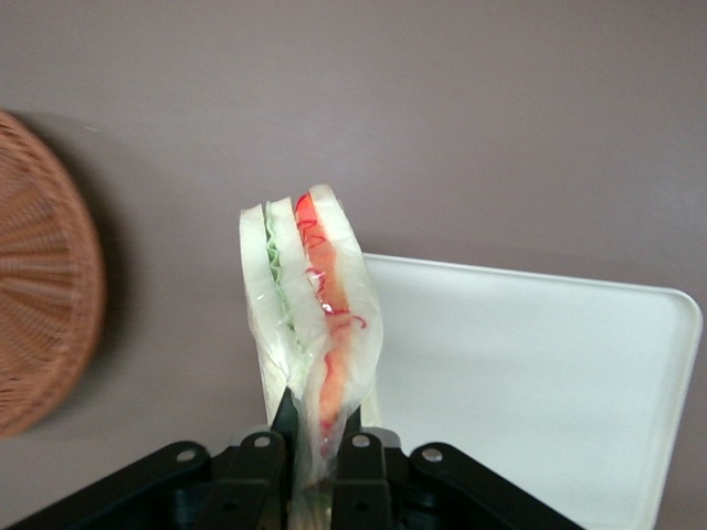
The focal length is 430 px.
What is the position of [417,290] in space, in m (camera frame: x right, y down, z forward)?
(0.055, 0.018, 0.389)

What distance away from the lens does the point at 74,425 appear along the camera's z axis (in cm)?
39.9

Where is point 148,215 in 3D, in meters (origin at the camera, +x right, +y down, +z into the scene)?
(-0.183, -0.048, 0.375)

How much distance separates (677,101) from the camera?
0.373m

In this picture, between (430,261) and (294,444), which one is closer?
(294,444)

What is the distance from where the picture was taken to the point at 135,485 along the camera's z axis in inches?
3.81

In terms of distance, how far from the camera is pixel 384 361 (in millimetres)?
398

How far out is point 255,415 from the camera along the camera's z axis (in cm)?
40.4

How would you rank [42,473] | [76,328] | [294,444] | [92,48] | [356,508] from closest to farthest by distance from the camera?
[356,508] → [294,444] → [76,328] → [92,48] → [42,473]

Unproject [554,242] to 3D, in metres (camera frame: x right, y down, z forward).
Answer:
(0.179, -0.026, 0.388)

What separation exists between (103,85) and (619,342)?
1.689ft

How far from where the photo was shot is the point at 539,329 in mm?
397

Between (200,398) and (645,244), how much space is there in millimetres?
435

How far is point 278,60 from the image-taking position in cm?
36.1

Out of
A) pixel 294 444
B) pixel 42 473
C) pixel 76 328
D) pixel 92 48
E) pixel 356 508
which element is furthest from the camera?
pixel 42 473

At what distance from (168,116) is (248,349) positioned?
0.216 m

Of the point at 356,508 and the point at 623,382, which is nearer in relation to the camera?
the point at 356,508

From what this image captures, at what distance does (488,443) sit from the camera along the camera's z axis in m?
0.411

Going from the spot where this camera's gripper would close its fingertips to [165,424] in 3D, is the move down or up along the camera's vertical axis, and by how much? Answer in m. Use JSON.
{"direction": "down", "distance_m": 0.093}

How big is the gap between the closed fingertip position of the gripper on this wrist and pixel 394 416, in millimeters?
261

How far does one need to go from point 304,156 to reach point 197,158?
0.093 m

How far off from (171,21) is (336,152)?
17.4cm

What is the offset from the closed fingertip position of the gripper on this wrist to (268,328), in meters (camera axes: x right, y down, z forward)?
(-0.022, -0.030, 0.004)

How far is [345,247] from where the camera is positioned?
187mm

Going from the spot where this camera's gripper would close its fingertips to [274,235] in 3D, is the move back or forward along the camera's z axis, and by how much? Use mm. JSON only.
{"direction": "forward", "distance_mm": 37}

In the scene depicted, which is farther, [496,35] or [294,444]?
[496,35]

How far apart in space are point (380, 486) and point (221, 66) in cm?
36.7
